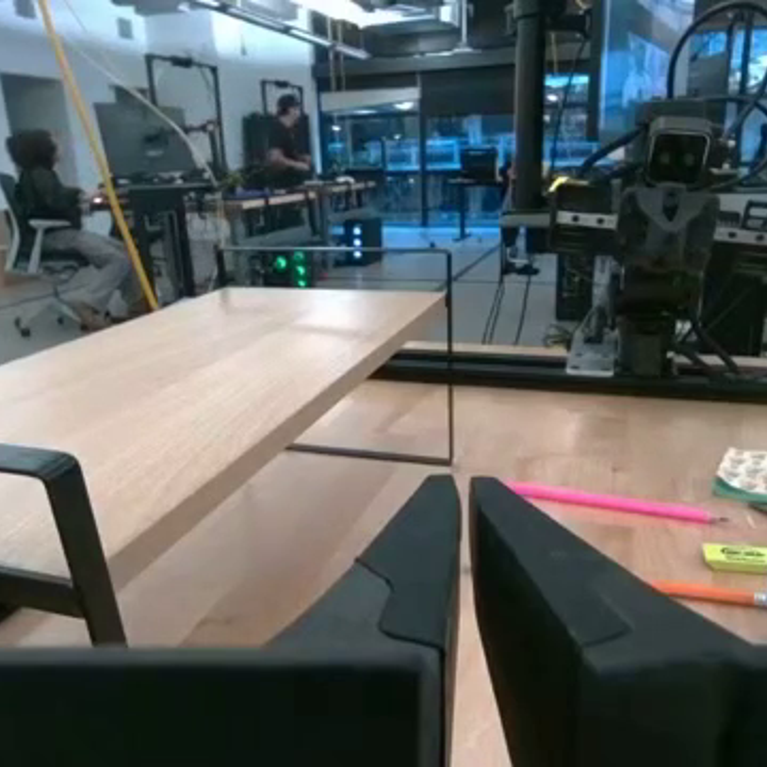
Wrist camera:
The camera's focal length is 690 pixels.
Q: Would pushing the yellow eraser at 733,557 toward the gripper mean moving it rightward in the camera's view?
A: no
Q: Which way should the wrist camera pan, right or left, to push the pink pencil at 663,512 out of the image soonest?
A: left
